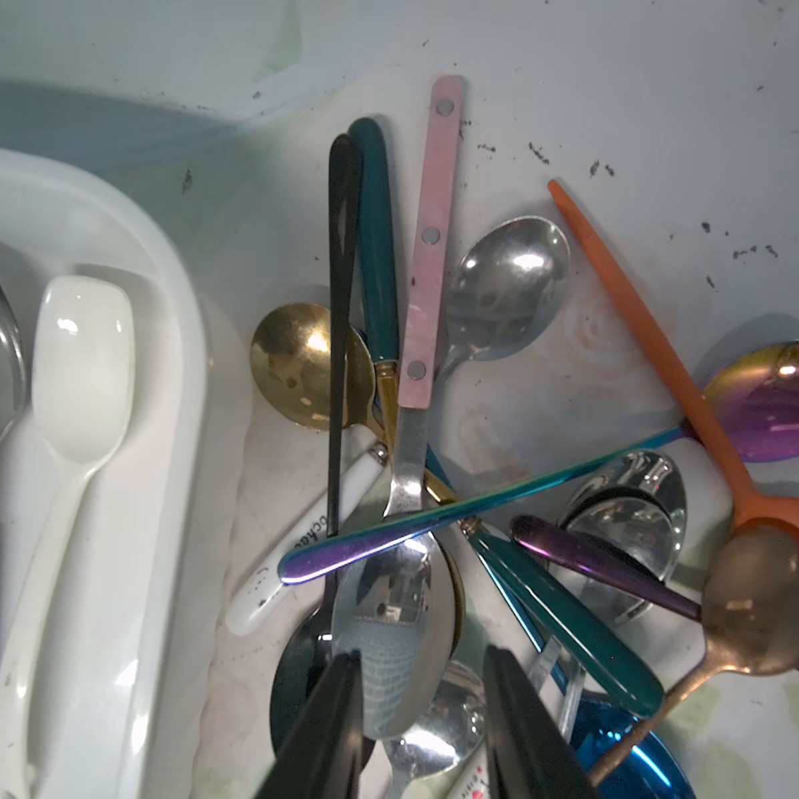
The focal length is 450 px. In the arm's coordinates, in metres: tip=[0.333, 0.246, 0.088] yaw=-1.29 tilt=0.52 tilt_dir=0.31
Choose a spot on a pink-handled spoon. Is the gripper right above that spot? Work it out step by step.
Pink-handled spoon: pixel (431, 242)
Spot straight below the gripper: (415, 584)
Gap right in the image ≈ 0.006 m
Gap up in the image ≈ 0.113 m
Image right, in the arm's axes = (cos(yaw), sin(yaw)) = (cos(-1.29), sin(-1.29)) = (0.277, -0.961)
Image up, in the arm's axes = (-sin(yaw), cos(yaw)) = (0.961, 0.277)
Move = gap right × image right + gap up × image up = 0.006 × (0.277, -0.961) + 0.113 × (0.961, 0.277) = (0.110, 0.026) m
Target = tip + move = (0.333, 0.246) + (0.110, 0.026) = (0.443, 0.272) m
Distance to move = √(0.110² + 0.026²) = 0.113 m
Lined up (within 0.02 m)? 0.113 ≥ 0.02, so no
